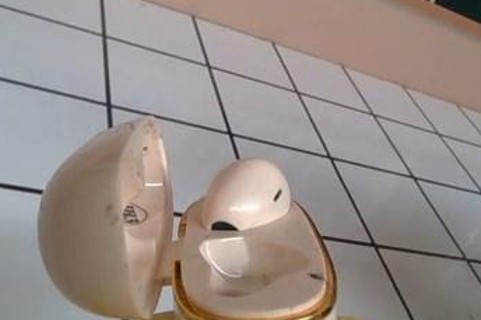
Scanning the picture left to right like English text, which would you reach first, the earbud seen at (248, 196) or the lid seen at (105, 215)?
the lid

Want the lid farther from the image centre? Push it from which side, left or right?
right

